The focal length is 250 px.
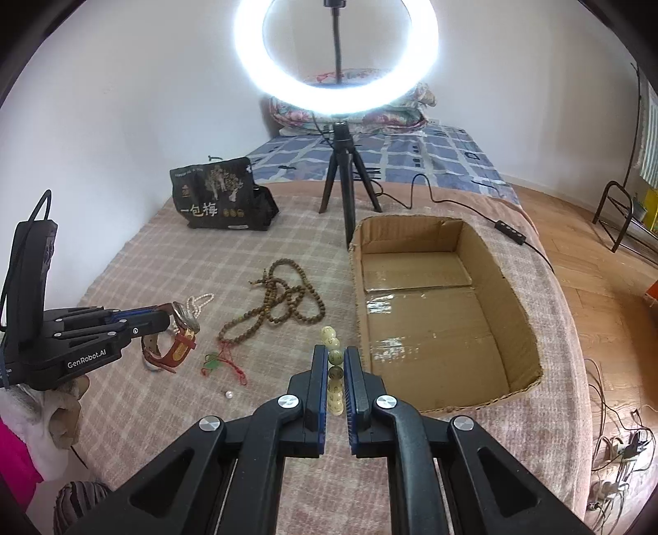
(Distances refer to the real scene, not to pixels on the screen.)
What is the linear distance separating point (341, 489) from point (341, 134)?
0.438 meters

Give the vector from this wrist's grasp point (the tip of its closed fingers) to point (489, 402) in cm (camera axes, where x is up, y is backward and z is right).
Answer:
(-5.5, -2.7, 12.4)

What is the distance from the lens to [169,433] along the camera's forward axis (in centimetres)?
21.3

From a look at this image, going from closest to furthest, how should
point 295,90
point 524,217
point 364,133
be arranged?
point 295,90, point 524,217, point 364,133

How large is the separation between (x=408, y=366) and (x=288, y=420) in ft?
0.674

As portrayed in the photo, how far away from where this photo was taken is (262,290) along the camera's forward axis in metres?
0.354

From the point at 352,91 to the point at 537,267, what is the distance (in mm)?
404

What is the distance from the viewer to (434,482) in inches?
1.62

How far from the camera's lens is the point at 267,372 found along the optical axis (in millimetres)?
266

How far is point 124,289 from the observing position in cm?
39.0

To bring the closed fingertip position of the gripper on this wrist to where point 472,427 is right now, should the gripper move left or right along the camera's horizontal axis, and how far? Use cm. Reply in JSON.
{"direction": "right", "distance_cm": 4.1}

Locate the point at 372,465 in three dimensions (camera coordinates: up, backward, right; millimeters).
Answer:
(-164, -188, 38)

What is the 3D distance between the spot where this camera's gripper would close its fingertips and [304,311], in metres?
0.196

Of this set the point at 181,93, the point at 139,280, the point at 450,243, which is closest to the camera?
the point at 450,243

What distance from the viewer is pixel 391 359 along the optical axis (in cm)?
25.7

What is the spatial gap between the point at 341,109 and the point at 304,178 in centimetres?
37.0

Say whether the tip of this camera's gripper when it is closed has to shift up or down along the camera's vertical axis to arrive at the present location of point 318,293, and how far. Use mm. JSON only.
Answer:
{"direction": "up", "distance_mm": 27}

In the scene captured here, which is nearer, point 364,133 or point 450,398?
point 450,398

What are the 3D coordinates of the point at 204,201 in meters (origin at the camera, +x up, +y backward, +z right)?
(0.174, -0.456, -0.261)

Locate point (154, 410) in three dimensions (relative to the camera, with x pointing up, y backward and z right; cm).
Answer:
(-15.5, -23.3, -22.1)

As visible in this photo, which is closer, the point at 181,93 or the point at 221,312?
the point at 221,312

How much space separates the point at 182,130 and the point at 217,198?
1.475 feet

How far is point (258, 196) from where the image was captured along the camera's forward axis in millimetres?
426

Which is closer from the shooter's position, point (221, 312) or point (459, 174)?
point (221, 312)

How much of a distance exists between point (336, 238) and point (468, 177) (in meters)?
0.497

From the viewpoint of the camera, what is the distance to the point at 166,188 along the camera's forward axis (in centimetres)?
62.1

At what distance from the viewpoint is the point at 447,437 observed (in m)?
0.060
